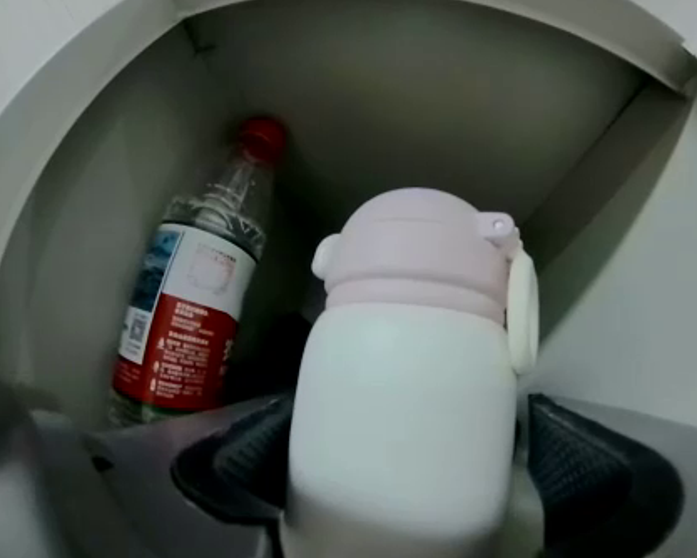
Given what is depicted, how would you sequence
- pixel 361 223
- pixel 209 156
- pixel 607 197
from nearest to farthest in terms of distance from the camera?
pixel 361 223 → pixel 607 197 → pixel 209 156

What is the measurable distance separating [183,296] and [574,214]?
0.255 meters

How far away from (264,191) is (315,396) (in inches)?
5.65

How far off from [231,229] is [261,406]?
104 mm

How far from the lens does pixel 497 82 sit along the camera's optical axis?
94 millimetres

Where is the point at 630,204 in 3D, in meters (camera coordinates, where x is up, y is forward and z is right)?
(0.044, 0.085, 0.160)

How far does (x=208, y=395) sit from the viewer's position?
0.124 meters

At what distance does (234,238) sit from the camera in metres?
0.145

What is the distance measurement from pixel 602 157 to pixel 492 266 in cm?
13.9

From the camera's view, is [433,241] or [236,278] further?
[236,278]

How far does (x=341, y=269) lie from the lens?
0.079m

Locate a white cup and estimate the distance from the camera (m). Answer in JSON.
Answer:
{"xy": [407, 440], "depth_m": 0.051}

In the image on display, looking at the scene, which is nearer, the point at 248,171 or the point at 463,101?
the point at 463,101

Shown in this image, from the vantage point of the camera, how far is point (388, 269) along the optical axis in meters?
0.067

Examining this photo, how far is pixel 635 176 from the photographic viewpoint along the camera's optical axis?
0.077 metres

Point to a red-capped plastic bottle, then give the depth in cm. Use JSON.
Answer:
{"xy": [194, 296], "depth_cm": 12.4}

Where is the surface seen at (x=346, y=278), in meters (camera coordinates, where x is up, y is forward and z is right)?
(0.000, 0.077, -0.001)

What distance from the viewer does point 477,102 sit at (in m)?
0.109

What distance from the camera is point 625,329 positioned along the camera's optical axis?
3.37 inches
